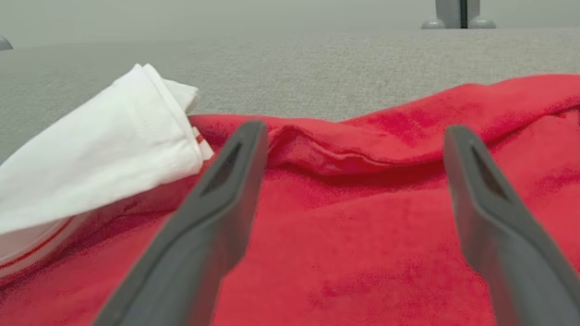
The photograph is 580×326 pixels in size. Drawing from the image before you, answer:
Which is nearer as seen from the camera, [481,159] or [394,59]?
[481,159]

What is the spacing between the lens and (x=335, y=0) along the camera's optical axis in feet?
2.190

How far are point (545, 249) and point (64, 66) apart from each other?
502mm

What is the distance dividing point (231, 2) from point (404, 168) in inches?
24.78

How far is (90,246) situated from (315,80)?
0.175 metres

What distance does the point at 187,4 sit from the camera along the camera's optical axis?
785 mm

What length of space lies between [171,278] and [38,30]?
42.76 inches

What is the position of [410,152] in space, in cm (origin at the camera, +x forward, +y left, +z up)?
(19.3, -5.3, 0.4)

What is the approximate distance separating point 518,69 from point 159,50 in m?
0.331

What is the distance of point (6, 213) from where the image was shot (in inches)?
7.83

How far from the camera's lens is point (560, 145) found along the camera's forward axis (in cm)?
16.5

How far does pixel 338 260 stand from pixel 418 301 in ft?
0.111

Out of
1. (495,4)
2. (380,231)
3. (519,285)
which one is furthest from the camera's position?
(495,4)

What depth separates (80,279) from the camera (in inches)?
8.28

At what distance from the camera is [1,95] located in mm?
450

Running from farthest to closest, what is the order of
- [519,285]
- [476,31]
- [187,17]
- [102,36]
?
[102,36] → [187,17] → [476,31] → [519,285]

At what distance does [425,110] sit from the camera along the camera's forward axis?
0.213 metres

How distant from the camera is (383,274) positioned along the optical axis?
0.556ft

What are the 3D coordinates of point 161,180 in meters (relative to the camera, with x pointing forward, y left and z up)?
(0.216, 0.057, -0.007)

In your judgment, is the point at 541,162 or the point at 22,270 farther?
the point at 22,270

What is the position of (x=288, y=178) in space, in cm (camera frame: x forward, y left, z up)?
(22.6, 0.0, -0.7)

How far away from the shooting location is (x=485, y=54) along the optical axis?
0.303m

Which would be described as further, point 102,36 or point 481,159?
point 102,36
